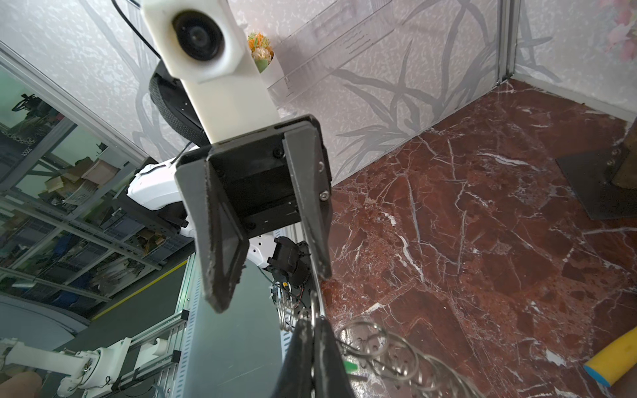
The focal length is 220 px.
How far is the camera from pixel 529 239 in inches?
16.20

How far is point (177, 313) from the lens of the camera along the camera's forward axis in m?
0.775

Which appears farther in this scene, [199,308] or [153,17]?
[199,308]

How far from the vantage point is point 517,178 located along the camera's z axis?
480 millimetres

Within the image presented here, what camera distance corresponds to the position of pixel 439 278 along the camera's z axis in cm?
45.3

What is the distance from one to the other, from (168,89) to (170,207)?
28.4 centimetres

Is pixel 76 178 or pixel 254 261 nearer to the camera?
pixel 254 261

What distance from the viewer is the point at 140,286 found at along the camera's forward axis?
2.689 meters

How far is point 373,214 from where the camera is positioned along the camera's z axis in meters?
0.621

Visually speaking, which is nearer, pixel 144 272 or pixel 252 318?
pixel 252 318

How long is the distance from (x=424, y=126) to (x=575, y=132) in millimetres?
349

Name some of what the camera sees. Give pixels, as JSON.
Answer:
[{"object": "matt yellow handle", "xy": [613, 358]}]

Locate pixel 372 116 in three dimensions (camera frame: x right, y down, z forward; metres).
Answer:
(0.193, -0.249, 0.708)

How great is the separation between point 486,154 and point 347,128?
375 millimetres

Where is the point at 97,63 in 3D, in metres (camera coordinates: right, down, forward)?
(-0.487, -0.290, 0.508)

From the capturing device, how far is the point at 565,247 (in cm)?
38.2

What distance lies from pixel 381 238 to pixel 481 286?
0.707 feet

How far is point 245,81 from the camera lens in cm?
13.0
